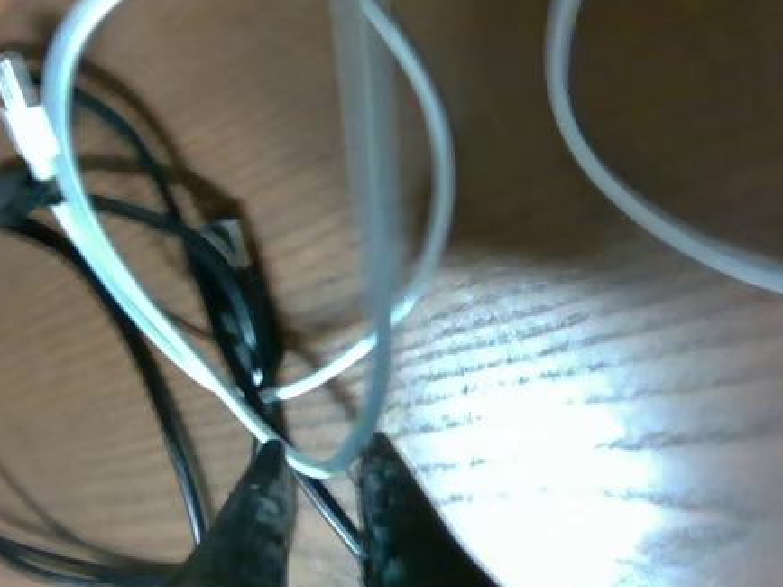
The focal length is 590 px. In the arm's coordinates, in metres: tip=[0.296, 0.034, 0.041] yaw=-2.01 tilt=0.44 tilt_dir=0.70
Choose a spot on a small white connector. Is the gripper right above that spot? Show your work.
Small white connector: pixel (24, 116)
Going straight down, the gripper lands at: (398, 380)
Error right in the picture ≈ -0.101 m
Error up in the picture ≈ 0.063 m
Picture right, in the arm's axes = (cos(yaw), sin(yaw)) = (cos(-2.01), sin(-2.01)) = (-0.425, -0.905)
Picture up, in the arm's axes = (-sin(yaw), cos(yaw)) = (0.905, -0.425)
Move = error right × picture right + error up × picture up = -0.101 × (-0.425, -0.905) + 0.063 × (0.905, -0.425) = (0.100, 0.065) m
New position = tip + move = (0.296, 0.034) + (0.100, 0.065) = (0.396, 0.099) m
Distance to move = √(0.100² + 0.065²) = 0.119 m
Lined up (within 0.02 m)? 0.119 ≥ 0.02, so no
